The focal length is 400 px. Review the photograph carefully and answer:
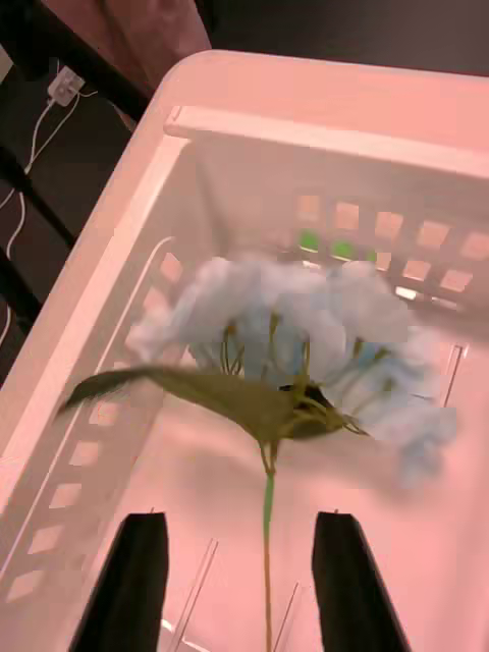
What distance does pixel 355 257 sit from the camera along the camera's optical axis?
28.2cm

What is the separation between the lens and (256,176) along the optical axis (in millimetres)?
248

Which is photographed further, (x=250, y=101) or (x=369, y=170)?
(x=250, y=101)

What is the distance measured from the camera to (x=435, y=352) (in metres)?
0.272

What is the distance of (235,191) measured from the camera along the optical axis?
0.881 ft

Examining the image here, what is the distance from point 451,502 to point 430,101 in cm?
32.3

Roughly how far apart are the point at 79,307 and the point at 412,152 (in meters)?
0.192

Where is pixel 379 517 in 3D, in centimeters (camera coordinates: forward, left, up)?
(25.5, -8.8, -12.3)

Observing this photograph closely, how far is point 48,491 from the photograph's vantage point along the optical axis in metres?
0.226

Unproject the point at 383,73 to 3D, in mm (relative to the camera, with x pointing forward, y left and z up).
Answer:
(363, -130, 232)

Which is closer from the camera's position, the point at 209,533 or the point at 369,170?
the point at 369,170

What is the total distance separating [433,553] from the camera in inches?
9.56

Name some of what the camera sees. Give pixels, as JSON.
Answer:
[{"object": "blue flower", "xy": [294, 335]}]

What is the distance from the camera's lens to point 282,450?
0.917 ft

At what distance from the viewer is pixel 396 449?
0.265 m

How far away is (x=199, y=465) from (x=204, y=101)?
0.346 metres

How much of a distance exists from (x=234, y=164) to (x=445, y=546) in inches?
10.58

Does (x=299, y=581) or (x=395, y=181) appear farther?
(x=299, y=581)
